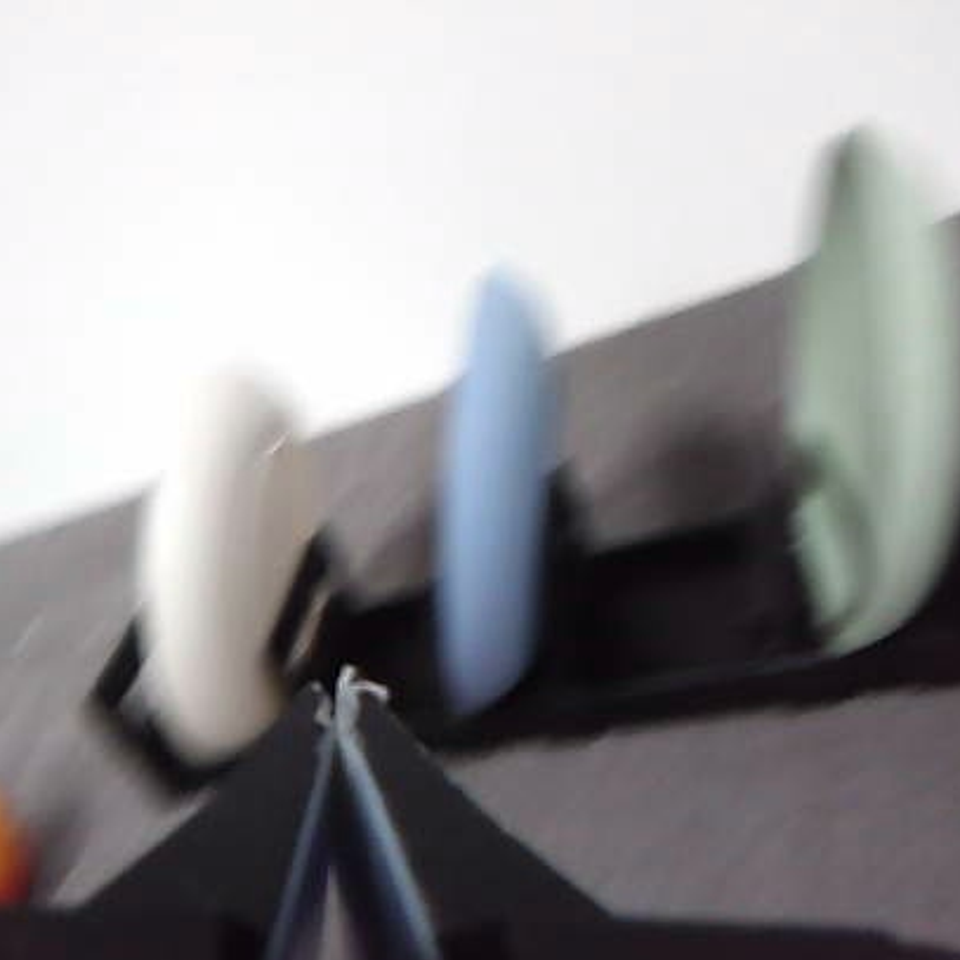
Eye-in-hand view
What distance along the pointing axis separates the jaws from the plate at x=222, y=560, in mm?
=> 293
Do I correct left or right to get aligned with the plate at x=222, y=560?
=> left
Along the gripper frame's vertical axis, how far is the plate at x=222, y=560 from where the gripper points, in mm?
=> down 111
